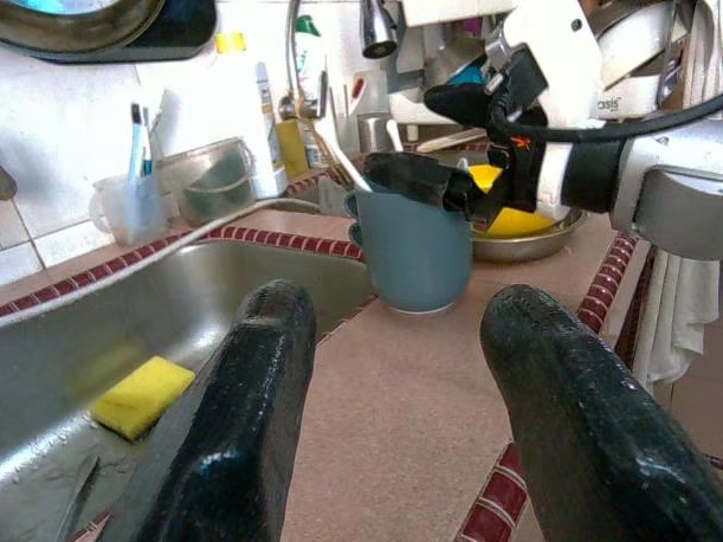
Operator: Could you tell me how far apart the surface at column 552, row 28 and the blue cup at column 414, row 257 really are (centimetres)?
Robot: roughly 16.0 centimeters
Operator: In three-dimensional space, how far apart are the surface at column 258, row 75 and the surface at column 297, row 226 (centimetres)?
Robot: roughly 23.8 centimeters
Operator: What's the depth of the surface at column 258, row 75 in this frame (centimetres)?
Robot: roughly 66.0 centimeters
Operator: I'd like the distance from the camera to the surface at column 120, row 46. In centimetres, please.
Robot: roughly 55.4 centimeters
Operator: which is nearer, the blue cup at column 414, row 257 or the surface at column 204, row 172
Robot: the blue cup at column 414, row 257
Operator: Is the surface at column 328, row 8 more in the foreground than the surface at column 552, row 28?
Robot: no
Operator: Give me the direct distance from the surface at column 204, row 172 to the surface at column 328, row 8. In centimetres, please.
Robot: roughly 48.3 centimeters
